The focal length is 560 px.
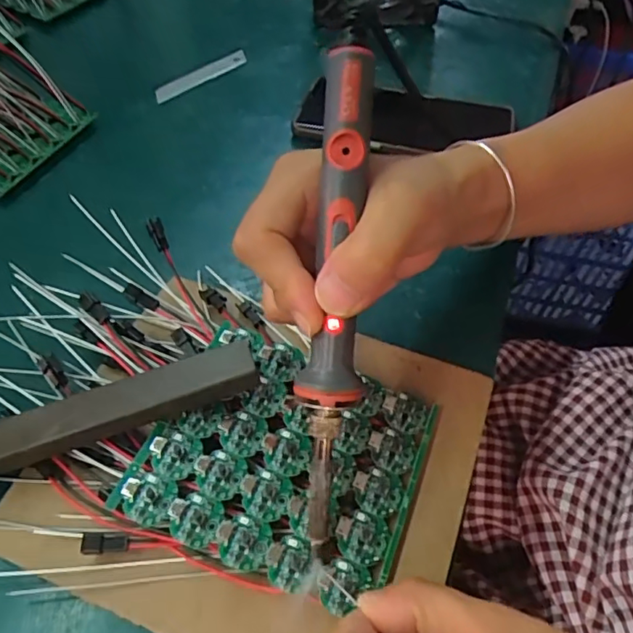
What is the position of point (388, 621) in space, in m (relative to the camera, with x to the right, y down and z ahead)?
(0.025, 0.107, 0.198)

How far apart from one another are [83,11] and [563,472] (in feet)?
1.967

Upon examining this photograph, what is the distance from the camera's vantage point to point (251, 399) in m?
0.276

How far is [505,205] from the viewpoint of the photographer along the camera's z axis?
0.286m

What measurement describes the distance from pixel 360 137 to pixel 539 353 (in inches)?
13.04

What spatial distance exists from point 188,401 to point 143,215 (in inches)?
7.18

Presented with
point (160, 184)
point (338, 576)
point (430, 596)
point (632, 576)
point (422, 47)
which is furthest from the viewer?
point (422, 47)

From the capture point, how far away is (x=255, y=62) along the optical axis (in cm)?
51.7

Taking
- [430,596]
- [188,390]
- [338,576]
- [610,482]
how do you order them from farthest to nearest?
1. [610,482]
2. [188,390]
3. [338,576]
4. [430,596]

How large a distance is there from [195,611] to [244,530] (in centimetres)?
3.6

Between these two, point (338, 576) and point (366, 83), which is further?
point (338, 576)

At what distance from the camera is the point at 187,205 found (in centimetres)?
41.1

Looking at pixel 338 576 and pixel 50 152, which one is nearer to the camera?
pixel 338 576

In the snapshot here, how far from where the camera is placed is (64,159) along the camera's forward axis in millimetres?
418

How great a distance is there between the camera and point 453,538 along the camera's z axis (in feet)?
0.812

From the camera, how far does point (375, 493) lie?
25.3 cm

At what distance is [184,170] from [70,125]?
99mm

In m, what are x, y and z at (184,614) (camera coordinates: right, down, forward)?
(-0.053, 0.121, 0.228)

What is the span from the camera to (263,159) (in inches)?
16.80

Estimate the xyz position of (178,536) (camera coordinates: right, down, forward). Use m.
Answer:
(-0.057, 0.091, 0.235)

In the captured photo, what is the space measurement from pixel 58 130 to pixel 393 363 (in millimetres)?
317

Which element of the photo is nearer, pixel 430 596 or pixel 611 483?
pixel 430 596

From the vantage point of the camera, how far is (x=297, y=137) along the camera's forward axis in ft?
1.430
